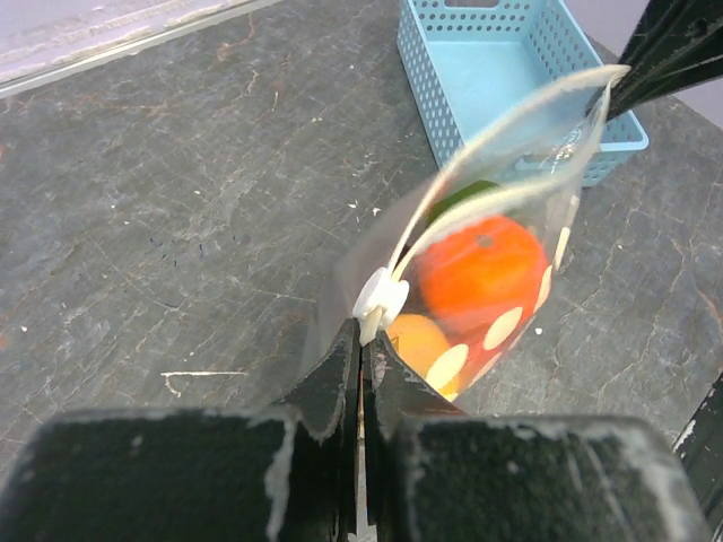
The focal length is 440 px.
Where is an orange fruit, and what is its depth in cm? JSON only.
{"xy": [480, 276], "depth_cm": 24.2}
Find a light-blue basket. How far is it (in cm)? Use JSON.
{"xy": [472, 61], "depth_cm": 60.3}
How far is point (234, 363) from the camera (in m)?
0.373
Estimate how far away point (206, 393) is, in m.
0.358
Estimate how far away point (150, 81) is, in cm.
50.9
